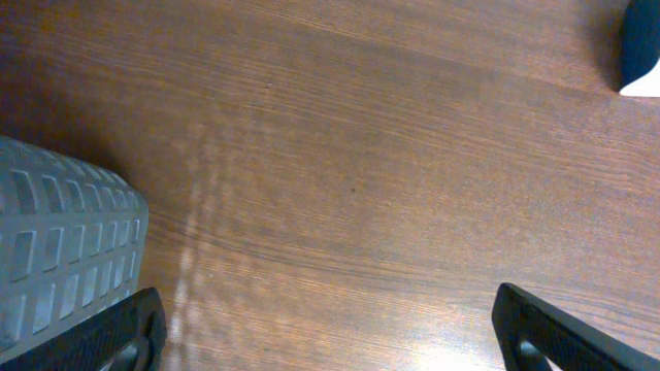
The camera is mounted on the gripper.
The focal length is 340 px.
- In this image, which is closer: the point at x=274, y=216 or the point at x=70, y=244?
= point at x=70, y=244
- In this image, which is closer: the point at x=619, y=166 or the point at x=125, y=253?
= point at x=125, y=253
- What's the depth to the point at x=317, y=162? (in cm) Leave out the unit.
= 37.9
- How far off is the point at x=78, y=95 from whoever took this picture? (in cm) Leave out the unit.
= 36.9
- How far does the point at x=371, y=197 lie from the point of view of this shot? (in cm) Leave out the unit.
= 38.0
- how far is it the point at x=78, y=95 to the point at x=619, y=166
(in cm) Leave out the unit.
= 63.4
